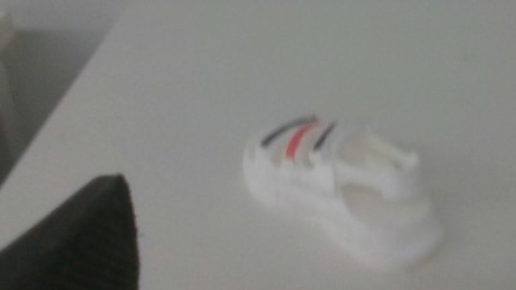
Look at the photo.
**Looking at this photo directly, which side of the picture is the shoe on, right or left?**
right

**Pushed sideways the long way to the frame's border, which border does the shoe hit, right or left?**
left

